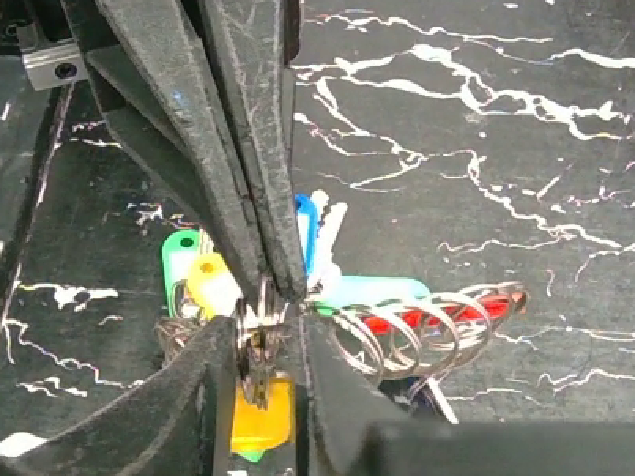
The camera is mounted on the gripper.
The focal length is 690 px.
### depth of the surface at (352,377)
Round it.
about 10 centimeters

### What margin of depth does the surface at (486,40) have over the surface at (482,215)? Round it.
about 6 centimeters

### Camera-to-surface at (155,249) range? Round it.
about 30 centimeters

